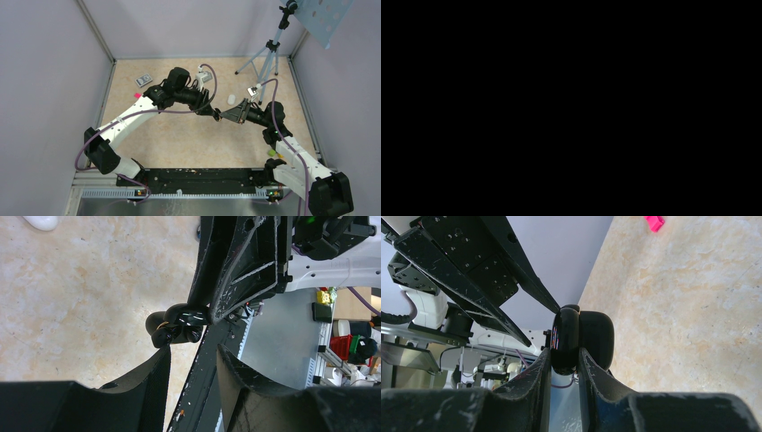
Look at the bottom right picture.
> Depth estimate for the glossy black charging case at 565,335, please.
14.1 centimeters.
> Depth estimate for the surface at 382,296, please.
69.7 centimeters.
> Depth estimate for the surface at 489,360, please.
90.6 centimeters.
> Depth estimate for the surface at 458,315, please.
48.8 centimeters.
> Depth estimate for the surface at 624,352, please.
45.6 centimeters.
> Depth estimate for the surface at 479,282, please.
19.2 centimeters.
